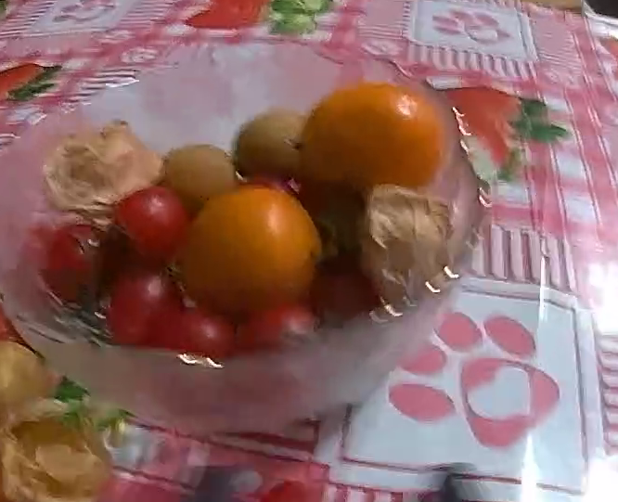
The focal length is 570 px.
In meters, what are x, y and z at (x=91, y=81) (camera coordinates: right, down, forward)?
(-0.111, -0.091, 0.272)

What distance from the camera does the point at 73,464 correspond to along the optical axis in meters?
0.106

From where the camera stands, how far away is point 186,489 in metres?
0.123

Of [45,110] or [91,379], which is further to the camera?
[45,110]

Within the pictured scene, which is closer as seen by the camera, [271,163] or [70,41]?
[271,163]

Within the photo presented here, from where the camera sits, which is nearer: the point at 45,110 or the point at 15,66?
the point at 45,110

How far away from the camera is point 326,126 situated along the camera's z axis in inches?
5.55

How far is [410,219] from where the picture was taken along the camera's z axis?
5.06 inches

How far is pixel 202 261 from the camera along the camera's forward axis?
0.132 meters

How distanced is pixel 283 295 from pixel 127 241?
0.041 meters

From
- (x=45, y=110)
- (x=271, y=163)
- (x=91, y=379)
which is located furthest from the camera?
(x=45, y=110)

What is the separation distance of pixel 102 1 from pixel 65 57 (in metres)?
0.088

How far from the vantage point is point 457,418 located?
0.136 m

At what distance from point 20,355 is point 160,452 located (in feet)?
0.139

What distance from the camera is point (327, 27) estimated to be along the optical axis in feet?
1.017

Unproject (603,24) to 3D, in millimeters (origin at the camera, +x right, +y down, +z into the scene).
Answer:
(199, -165, 337)

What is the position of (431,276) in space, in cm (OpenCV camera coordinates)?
(2.6, 0.5, 12.2)

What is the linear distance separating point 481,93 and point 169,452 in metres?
0.211

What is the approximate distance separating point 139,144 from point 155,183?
0.013m

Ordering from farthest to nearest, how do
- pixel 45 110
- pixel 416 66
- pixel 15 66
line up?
1. pixel 15 66
2. pixel 416 66
3. pixel 45 110

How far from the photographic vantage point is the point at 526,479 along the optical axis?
0.404 ft

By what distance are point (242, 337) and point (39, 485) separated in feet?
0.186

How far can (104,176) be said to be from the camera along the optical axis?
14.7 centimetres
